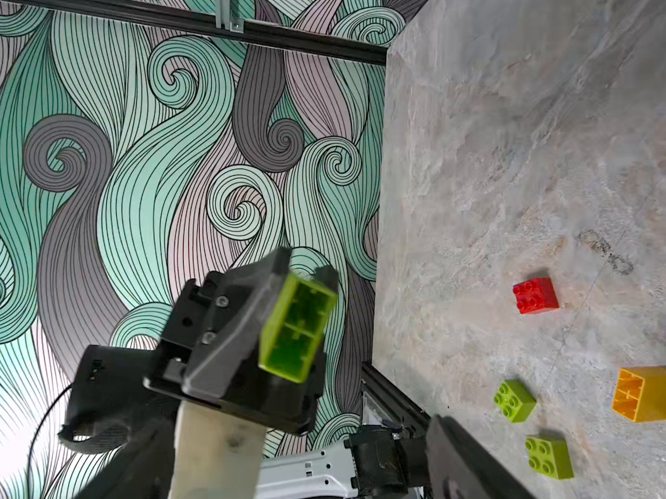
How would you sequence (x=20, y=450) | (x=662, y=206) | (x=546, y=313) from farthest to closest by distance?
(x=20, y=450) > (x=546, y=313) > (x=662, y=206)

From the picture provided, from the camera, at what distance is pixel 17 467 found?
2.003 ft

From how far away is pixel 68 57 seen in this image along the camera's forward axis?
2.051 ft

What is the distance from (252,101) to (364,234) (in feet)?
1.331

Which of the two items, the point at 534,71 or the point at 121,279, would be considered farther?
the point at 121,279

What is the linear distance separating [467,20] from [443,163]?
0.192 meters

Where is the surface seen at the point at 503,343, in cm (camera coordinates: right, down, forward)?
(21.0, 11.0, 43.8)

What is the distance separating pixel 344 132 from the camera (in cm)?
81.9

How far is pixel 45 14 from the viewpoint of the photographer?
2.000ft

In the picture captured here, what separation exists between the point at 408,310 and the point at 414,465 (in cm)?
23.8

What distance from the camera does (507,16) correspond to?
443 mm

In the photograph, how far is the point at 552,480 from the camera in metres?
0.375

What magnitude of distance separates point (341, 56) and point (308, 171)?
27.4 centimetres

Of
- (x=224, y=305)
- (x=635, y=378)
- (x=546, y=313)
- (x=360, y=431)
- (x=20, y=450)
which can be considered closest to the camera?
(x=224, y=305)

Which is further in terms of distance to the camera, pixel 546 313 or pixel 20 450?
pixel 20 450

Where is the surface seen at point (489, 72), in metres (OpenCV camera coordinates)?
(0.207, -0.223, 0.468)

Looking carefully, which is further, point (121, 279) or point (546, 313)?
point (121, 279)

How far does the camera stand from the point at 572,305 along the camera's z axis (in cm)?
35.9

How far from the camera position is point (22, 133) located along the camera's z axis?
0.602m

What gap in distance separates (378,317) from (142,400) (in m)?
0.611

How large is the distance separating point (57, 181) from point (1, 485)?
2.011 feet

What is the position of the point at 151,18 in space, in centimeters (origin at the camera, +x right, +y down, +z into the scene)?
(-39.5, -46.7, 65.9)

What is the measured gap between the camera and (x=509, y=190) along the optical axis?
1.419 feet
